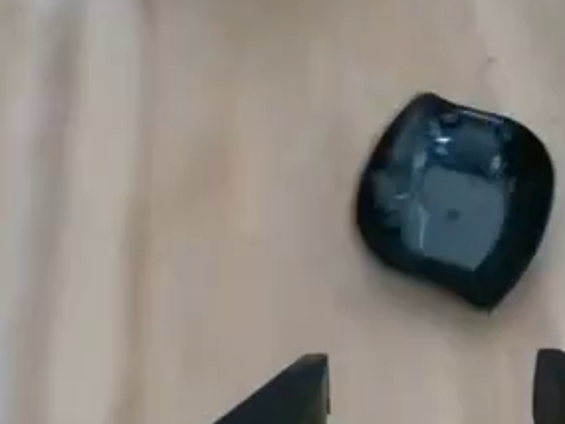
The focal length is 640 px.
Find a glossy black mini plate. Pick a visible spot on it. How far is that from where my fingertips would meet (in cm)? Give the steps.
Where the fingertips would meet: at (426, 377), depth ≈ 10.9 cm
Glossy black mini plate: at (454, 197), depth ≈ 28.5 cm
Forward = object depth − fingertip depth = 28.5 − 10.9 = 17.6 cm
Right of the fingertips ≈ 3.0 cm
Down from the fingertips ≈ -5.0 cm
Distance = √(forward² + right² + down²) = √(17.6² + 3.0² + (-5.0)²) = 18.5 cm
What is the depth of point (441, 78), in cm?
33.8
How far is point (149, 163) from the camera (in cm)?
34.8
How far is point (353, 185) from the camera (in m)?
0.320
